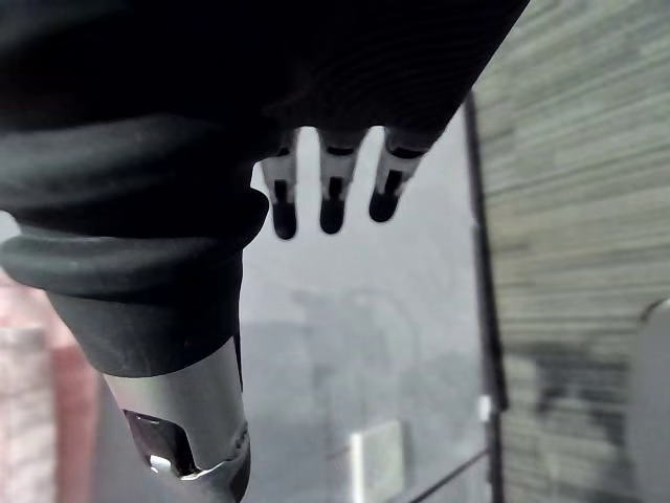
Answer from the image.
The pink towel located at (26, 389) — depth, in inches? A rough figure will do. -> 7
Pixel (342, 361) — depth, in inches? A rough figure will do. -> 14
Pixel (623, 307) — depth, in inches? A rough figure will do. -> 18
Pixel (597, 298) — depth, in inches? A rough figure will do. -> 19
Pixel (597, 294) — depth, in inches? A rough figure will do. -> 19
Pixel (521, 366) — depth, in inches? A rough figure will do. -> 22
